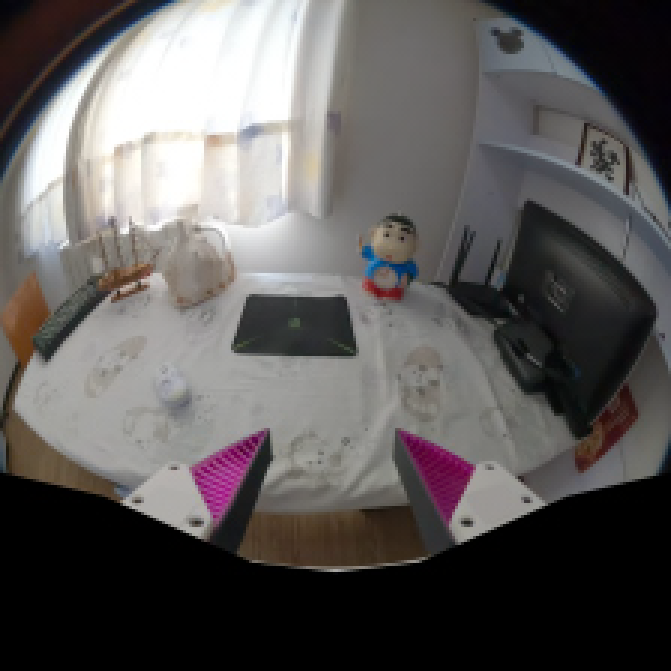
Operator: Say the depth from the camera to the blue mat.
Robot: Not found
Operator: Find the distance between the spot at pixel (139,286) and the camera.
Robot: 0.577m
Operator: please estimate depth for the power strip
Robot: Not found
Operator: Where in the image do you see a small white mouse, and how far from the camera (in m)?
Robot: (169,390), 0.360m
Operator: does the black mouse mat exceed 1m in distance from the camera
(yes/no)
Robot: No
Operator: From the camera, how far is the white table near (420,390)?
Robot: 0.472m
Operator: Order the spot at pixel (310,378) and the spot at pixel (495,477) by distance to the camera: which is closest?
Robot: The spot at pixel (495,477)
